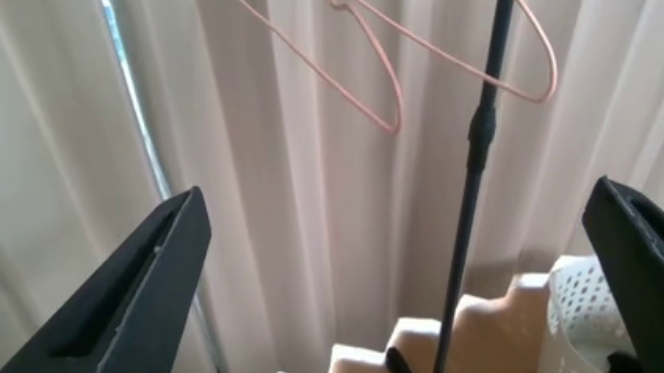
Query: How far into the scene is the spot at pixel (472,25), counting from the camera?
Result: 87.0 cm.
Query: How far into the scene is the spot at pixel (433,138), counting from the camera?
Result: 103.2 cm.
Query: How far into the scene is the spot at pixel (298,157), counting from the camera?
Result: 86.7 cm.
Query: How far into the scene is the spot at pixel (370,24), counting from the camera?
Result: 78.0 cm.
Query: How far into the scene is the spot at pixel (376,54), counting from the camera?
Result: 80.4 cm.
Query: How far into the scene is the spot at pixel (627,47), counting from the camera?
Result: 103.4 cm.
